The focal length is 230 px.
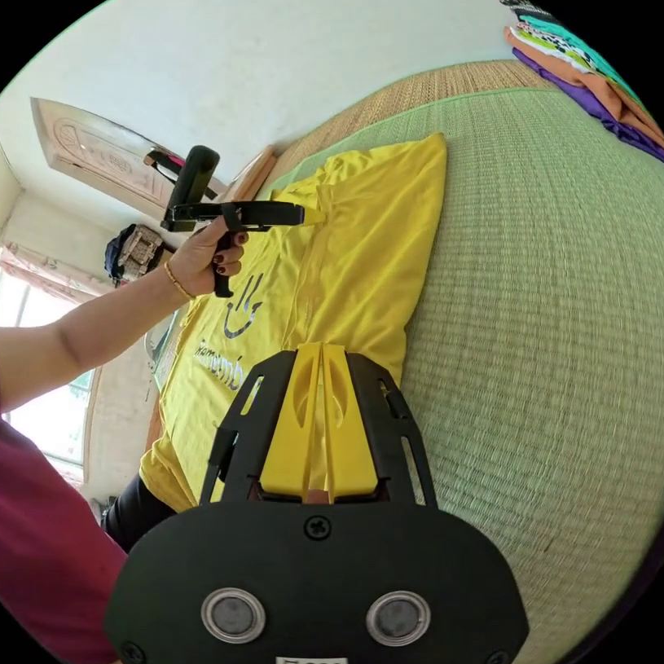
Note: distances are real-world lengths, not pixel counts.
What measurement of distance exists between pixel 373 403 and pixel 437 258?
179mm

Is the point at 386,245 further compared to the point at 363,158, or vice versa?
the point at 363,158

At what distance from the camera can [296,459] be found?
2.45 inches

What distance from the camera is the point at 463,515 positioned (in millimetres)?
111

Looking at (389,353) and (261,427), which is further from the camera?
(389,353)

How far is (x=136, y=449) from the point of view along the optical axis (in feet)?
8.280

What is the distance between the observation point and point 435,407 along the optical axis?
0.159m

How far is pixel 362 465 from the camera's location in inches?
2.44

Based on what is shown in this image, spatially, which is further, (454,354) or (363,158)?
(363,158)

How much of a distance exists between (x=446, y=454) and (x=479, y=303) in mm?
119

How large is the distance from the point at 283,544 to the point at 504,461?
15.3 centimetres

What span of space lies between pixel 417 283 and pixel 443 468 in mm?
157

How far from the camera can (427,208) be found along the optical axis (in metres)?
0.218

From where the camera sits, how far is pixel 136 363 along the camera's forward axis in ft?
8.717

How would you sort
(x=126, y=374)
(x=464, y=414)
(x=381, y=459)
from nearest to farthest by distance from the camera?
(x=381, y=459) < (x=464, y=414) < (x=126, y=374)

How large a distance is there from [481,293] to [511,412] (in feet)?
0.314

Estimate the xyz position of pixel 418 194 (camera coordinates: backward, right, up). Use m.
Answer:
(-0.234, 0.103, 0.162)

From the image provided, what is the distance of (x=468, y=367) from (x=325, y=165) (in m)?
0.506

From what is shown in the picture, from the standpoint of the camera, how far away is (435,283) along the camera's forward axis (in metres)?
0.198

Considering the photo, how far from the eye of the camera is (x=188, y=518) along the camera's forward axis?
0.120ft

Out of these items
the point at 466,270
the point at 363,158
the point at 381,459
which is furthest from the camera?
the point at 363,158

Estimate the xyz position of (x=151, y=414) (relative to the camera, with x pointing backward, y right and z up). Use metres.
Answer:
(-2.803, -2.928, -1.290)

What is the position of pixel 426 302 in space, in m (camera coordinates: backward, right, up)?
(-0.198, 0.086, 0.027)
